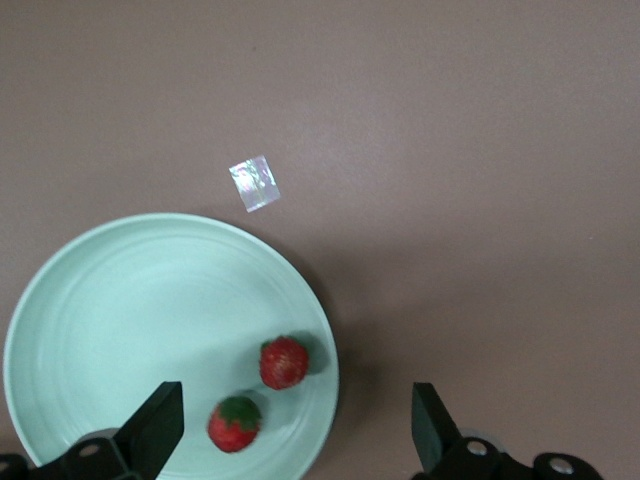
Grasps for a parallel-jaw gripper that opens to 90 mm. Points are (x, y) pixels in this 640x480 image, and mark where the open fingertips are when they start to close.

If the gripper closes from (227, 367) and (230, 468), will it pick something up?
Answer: Yes

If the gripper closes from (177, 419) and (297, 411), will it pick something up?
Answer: Yes

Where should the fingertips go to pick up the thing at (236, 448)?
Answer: [[198, 404], [276, 431]]

